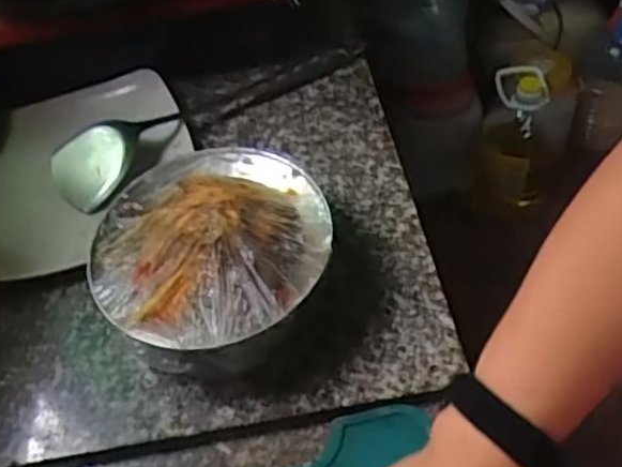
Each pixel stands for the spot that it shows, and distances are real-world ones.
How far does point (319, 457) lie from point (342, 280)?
15.1 centimetres

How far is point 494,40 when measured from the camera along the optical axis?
5.470 ft

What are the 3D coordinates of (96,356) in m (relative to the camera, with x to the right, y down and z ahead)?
(-0.174, 0.100, 0.577)

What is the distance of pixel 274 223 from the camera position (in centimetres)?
54.0

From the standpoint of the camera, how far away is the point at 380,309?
57.9 cm

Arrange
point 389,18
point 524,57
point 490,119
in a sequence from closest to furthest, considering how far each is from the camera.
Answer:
point 389,18, point 490,119, point 524,57

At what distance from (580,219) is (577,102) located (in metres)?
1.314

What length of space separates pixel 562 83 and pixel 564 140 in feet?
0.419

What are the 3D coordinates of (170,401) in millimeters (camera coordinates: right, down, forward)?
(-108, 129, 544)

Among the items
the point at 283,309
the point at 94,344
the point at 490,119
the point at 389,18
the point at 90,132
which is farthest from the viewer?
the point at 490,119

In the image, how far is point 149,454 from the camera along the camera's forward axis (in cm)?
53.3

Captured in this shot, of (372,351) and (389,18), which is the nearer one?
(372,351)

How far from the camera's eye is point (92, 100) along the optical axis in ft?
2.407

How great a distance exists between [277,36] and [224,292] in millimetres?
347

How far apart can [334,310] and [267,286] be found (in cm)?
8.9

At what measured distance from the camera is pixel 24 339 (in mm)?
596

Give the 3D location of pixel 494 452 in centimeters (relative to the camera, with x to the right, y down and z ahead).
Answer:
(9.1, 10.9, 35.6)

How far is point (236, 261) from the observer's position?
511 mm

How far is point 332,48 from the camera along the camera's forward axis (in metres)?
0.782

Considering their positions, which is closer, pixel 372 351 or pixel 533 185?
pixel 372 351

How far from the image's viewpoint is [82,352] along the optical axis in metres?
0.581

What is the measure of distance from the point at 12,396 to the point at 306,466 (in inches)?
9.51
